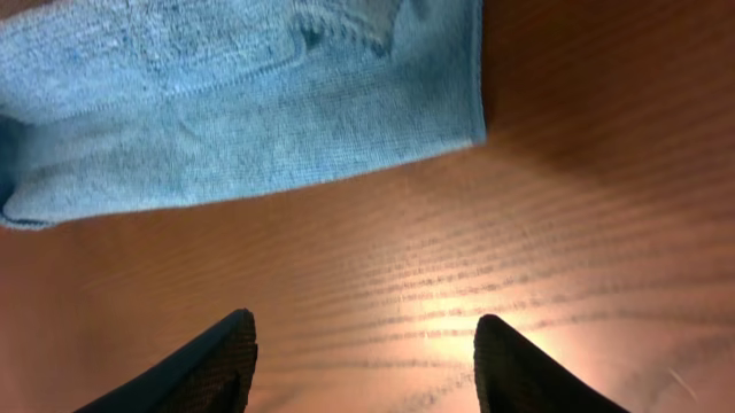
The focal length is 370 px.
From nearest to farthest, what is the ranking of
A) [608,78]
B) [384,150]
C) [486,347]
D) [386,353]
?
[486,347] < [608,78] < [384,150] < [386,353]

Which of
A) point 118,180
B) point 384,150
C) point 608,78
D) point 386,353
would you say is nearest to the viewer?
point 608,78

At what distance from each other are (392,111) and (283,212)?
7.4 cm

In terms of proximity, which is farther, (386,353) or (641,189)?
(386,353)

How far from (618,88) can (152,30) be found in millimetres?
179

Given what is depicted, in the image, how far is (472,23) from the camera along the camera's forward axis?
129mm

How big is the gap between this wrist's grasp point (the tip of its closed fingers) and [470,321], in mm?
79

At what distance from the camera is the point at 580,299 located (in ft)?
0.454

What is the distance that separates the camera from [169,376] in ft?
0.195

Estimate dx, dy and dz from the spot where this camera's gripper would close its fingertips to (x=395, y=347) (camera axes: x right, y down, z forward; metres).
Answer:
(0.015, 0.032, 0.081)

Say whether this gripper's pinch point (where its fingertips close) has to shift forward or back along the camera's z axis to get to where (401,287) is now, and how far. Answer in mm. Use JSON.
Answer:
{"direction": "forward", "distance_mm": 72}

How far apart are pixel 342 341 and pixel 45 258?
0.253m

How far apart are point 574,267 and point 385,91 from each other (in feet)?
0.320

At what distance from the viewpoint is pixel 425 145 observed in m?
0.145

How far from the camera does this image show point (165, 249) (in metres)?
0.224

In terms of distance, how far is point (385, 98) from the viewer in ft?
0.480

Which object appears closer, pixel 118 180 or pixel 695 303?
pixel 695 303

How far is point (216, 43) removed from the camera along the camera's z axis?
153 millimetres

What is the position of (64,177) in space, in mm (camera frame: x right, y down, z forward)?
(-172, -16, 212)

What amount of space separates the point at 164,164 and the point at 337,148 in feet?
0.321

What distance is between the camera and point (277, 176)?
0.566ft

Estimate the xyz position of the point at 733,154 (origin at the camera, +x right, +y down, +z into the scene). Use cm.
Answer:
(11.2, -1.5, 11.2)

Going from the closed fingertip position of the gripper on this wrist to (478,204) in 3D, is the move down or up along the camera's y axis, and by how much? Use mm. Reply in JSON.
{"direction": "up", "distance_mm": 35}

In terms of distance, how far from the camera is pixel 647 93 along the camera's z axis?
116 mm

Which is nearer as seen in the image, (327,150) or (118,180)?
(327,150)

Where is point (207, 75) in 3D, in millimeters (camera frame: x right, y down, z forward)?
(-70, -58, 167)

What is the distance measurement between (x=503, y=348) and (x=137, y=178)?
0.196 m
